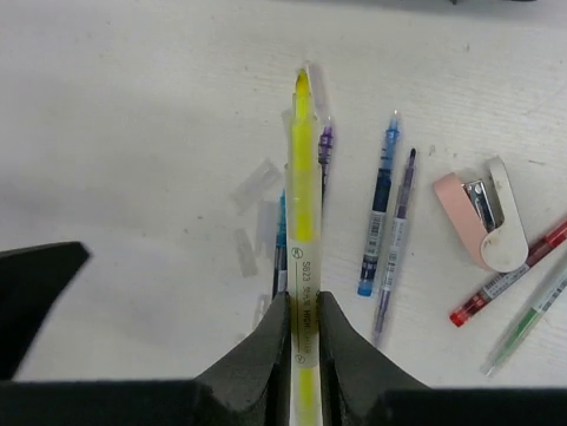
Query: How do pixel x=508, y=352 and pixel x=255, y=208 compare, which is closer to the camera?
Result: pixel x=508, y=352
Query: Q: distance between pixel x=211, y=218 and pixel x=508, y=352 (inches)? Number only.
Result: 8.8
Query: How much distance lies between the tabletop at x=100, y=87 and pixel x=147, y=53, point to point (inches)? Number only.
Result: 1.9
Query: Pixel x=211, y=218 is how far from the camera (inches)? Number only.
Result: 13.6
Query: Depth estimate for the tabletop at x=100, y=87, please. (Unit: inches) Number only.
Result: 14.4
